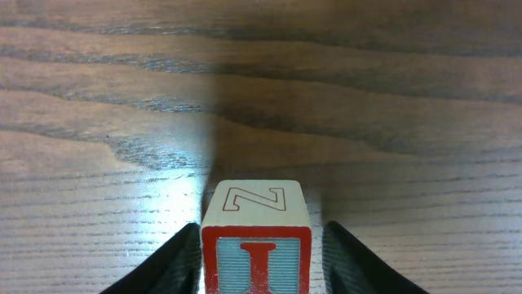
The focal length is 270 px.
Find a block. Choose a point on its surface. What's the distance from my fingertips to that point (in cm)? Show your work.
Where the fingertips would meet: at (257, 242), depth ≈ 9.5 cm
Block: at (256, 228), depth ≈ 6.9 cm
Forward = object depth − fingertip depth = 6.9 − 9.5 = -2.6 cm
Right of the fingertips ≈ 0.0 cm
Down from the fingertips ≈ -1.3 cm
Distance = √(forward² + right² + down²) = √((-2.6)² + 0.0² + (-1.3)²) = 2.9 cm
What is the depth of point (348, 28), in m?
0.08
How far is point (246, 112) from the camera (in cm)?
9.2
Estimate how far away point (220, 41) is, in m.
0.09
